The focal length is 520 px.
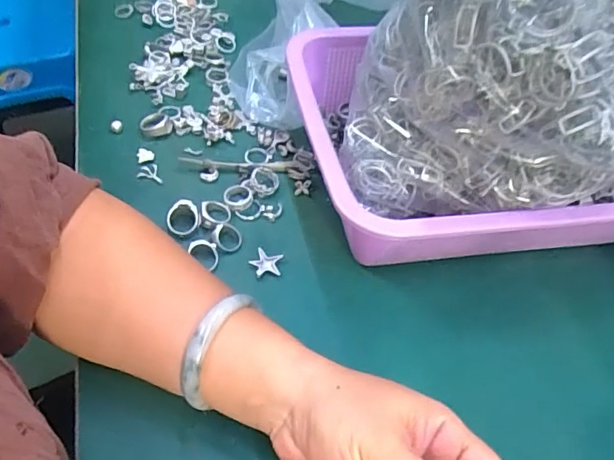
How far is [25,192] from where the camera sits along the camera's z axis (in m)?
0.251

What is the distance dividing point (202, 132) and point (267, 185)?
0.082 meters

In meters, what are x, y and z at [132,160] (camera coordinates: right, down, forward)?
(-0.147, -0.058, 0.426)

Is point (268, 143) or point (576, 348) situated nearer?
point (576, 348)

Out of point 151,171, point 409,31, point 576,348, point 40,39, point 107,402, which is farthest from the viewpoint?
point 40,39

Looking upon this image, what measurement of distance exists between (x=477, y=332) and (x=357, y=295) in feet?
0.286

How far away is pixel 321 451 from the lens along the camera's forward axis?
0.226 m

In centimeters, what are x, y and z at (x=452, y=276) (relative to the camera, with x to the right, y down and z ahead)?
(10.8, 3.5, 39.5)

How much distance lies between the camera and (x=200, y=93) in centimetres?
48.9

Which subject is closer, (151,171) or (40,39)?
(151,171)

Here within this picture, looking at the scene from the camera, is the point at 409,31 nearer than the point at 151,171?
Yes

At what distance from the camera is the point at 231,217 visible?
1.314ft

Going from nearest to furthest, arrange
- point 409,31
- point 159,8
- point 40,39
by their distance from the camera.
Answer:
point 409,31, point 159,8, point 40,39

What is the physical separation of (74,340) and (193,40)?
1.157 feet

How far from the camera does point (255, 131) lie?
46.8 centimetres

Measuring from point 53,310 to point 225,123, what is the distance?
242 millimetres

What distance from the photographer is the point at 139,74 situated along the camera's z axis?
48.1cm

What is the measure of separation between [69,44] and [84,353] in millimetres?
727

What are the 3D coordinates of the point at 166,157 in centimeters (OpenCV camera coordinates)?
(-11.9, -6.1, 42.9)

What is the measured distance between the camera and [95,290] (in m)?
0.269

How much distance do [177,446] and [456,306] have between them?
0.216m

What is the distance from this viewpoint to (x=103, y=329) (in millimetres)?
277

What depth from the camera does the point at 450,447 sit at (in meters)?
0.234
